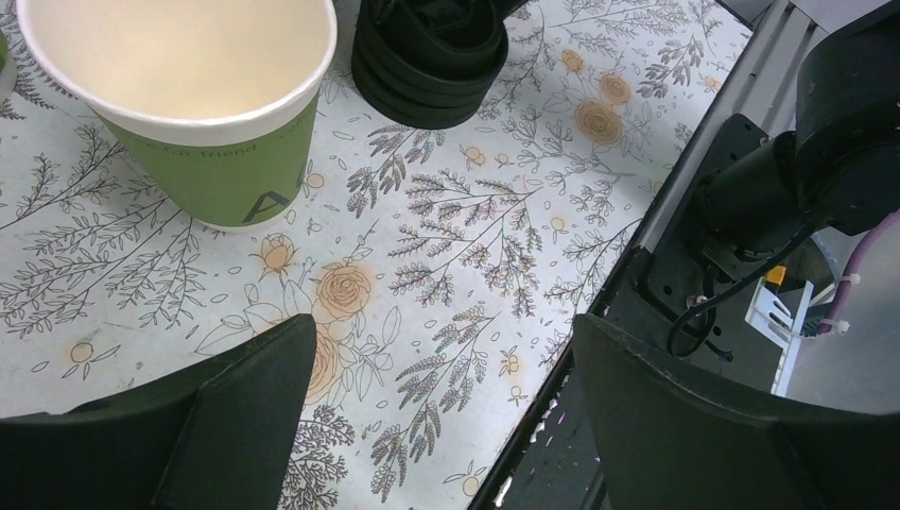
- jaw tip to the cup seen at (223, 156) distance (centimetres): 9.3
